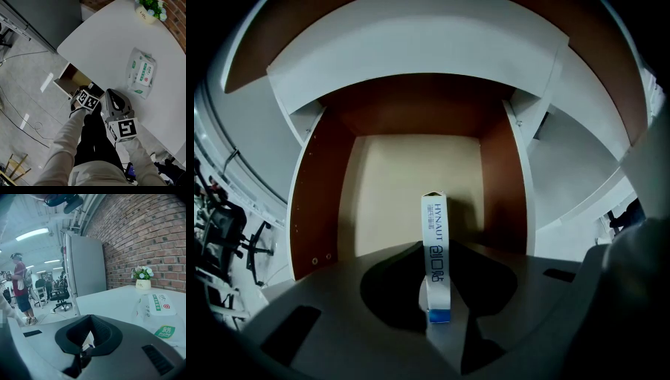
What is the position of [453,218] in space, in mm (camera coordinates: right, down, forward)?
(37, 52, 193)

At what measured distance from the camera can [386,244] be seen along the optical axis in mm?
185

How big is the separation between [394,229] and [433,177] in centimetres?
11.8

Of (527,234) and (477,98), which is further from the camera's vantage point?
(477,98)

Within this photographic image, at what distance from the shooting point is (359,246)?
0.598ft

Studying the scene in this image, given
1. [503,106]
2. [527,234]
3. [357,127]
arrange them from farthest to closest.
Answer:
[357,127] → [503,106] → [527,234]

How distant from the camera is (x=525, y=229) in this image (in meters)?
0.09

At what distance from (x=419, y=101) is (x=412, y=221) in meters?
0.20

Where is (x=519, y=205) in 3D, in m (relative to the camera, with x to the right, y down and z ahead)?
(0.095, 0.019, 0.104)

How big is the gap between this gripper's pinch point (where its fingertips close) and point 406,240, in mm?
101

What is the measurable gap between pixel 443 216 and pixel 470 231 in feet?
0.40

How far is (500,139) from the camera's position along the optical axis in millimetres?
139

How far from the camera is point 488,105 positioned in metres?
0.15

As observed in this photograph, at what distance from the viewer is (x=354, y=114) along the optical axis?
16.7 centimetres

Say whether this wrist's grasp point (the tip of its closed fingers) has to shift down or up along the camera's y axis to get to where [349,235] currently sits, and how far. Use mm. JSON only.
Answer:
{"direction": "down", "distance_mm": 42}

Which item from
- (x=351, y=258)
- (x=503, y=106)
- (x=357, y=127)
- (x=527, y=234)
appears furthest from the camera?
(x=357, y=127)

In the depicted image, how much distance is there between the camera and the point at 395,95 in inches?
5.58

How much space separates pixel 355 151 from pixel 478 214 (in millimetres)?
292

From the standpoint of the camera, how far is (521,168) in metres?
0.10

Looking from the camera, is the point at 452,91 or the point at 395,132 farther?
the point at 395,132

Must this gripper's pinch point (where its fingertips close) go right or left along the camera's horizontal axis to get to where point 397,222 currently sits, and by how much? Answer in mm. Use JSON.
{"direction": "left", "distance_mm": 72}

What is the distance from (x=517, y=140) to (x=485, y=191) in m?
0.10

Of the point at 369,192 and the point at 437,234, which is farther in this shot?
the point at 369,192

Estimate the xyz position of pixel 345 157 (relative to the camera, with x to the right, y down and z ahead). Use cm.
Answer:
(-19.1, -6.8, 20.6)

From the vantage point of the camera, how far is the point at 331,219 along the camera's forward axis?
173mm

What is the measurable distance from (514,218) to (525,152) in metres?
0.08

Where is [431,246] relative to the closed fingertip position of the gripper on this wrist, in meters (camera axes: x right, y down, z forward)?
(-0.009, -0.001, -0.016)
